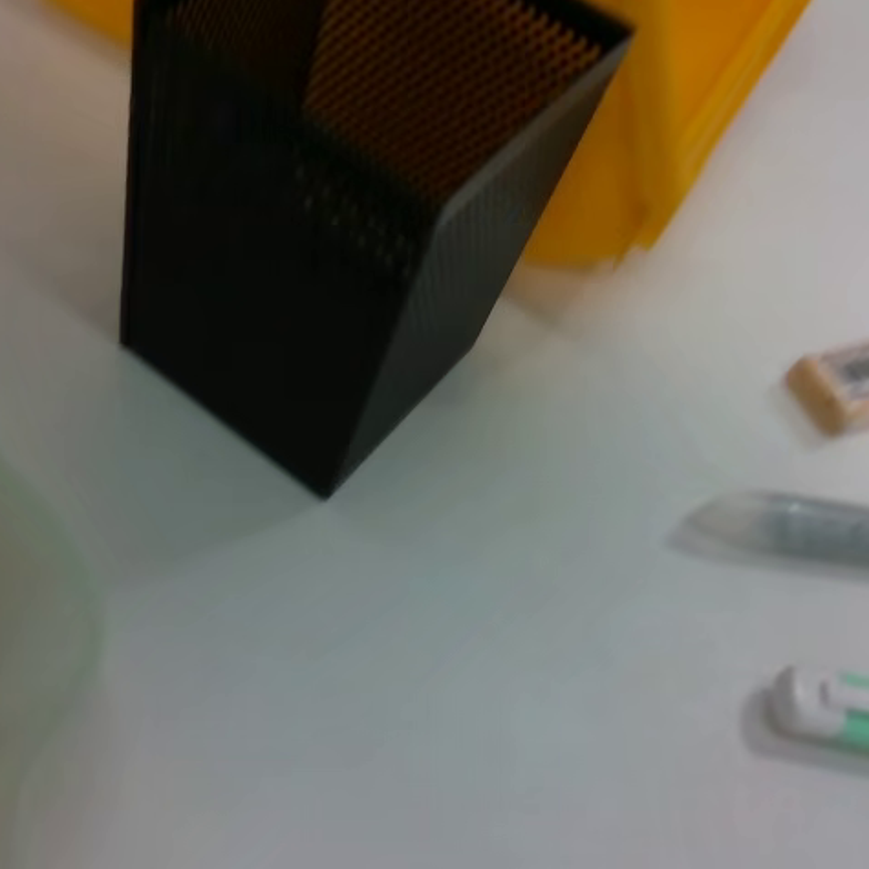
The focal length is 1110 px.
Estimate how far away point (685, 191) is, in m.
0.297
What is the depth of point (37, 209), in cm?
33.6
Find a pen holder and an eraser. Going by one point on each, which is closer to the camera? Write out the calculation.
Pen holder: pixel (328, 231), depth ≈ 22.6 cm
Eraser: pixel (840, 379), depth ≈ 33.1 cm
Compare the depths: 22.6 < 33.1
Closer: pen holder
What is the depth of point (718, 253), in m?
0.373
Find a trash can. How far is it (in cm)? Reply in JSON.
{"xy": [703, 101], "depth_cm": 31.9}
